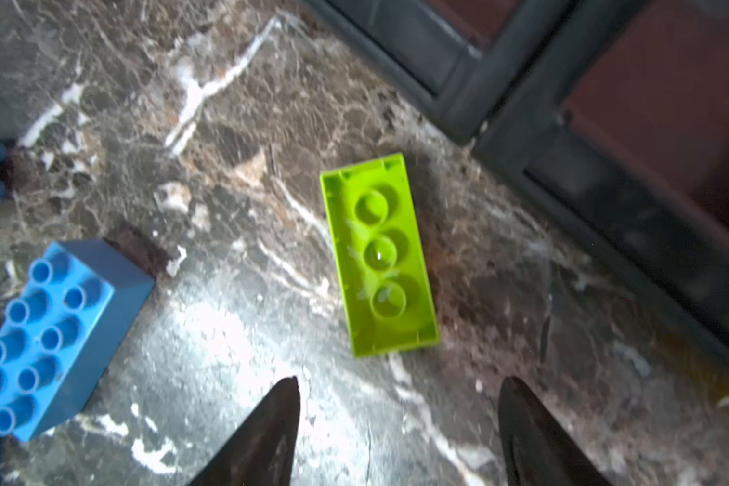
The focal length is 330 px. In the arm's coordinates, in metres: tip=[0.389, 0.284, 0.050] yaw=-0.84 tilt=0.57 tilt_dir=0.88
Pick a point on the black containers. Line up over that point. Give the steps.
Black containers: pixel (688, 111)
Where the gripper would land: (401, 354)
Gap right in the image: about 0.106 m
Gap up in the image: about 0.085 m
Image right, in the arm's axes = (cos(yaw), sin(yaw)) = (cos(-0.84), sin(-0.84)) = (0.667, -0.745)
Image up, in the arm's axes = (-sin(yaw), cos(yaw)) = (0.745, 0.667)
Move = gap right * image right + gap up * image up = 0.106 * (0.667, -0.745) + 0.085 * (0.745, 0.667) = (0.134, -0.022) m
Goal = tip + move = (0.389, 0.284) + (0.134, -0.022) = (0.523, 0.262) m
Distance to move = sqrt(0.134^2 + (-0.022)^2) = 0.136 m
Lined up to begin with (within 0.02 m)? 0.136 >= 0.02, so no
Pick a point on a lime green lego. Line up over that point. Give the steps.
Lime green lego: pixel (377, 255)
Where the gripper would land: (401, 354)
Gap right in the image: about -0.008 m
Gap up in the image: about 0.036 m
Image right, in the arm's axes = (cos(yaw), sin(yaw)) = (cos(-0.84), sin(-0.84)) = (0.667, -0.745)
Image up, in the arm's axes = (-sin(yaw), cos(yaw)) = (0.745, 0.667)
Move = gap right * image right + gap up * image up = -0.008 * (0.667, -0.745) + 0.036 * (0.745, 0.667) = (0.021, 0.030) m
Goal = tip + move = (0.389, 0.284) + (0.021, 0.030) = (0.410, 0.314) m
Distance to move = sqrt(0.021^2 + 0.030^2) = 0.037 m
Lined up to begin with (within 0.02 m)? 0.037 >= 0.02, so no
